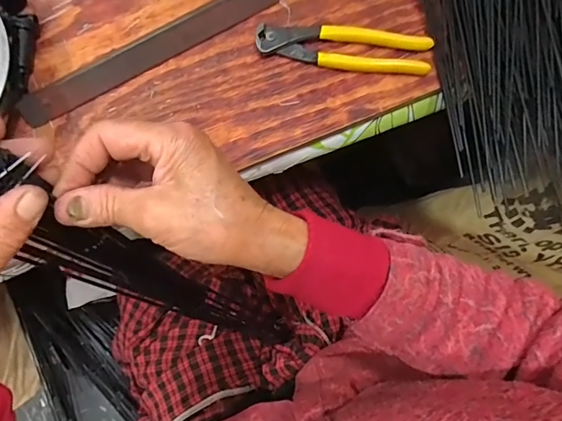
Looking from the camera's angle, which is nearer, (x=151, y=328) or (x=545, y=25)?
(x=545, y=25)

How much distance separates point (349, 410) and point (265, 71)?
0.31 m

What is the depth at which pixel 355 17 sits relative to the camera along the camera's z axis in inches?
17.64

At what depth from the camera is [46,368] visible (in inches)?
43.13

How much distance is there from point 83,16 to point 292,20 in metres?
0.21

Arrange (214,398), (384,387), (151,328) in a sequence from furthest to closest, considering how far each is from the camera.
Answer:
(151,328)
(214,398)
(384,387)

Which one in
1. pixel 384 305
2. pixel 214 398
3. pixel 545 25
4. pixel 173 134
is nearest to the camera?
pixel 173 134

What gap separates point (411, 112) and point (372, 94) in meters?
0.05

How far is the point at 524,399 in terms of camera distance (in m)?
0.22

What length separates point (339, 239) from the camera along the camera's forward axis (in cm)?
26.1

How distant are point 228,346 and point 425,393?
0.32 meters

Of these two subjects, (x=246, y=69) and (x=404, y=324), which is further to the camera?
(x=246, y=69)

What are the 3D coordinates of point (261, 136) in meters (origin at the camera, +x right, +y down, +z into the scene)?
(-0.019, -0.070, 0.422)

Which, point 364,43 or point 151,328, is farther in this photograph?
point 151,328

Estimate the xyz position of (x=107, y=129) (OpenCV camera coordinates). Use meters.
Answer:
(-0.095, -0.044, 0.245)

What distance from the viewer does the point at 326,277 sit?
0.853 feet

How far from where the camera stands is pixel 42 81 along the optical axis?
43.5 cm

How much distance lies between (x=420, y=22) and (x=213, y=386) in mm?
454

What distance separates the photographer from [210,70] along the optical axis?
1.428ft

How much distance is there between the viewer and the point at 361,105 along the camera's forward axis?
427 mm

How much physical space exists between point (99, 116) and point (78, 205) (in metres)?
0.21

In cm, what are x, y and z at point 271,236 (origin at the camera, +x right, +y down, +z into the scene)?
(-0.5, 1.4, 25.1)

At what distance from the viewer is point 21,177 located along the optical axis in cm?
22.9
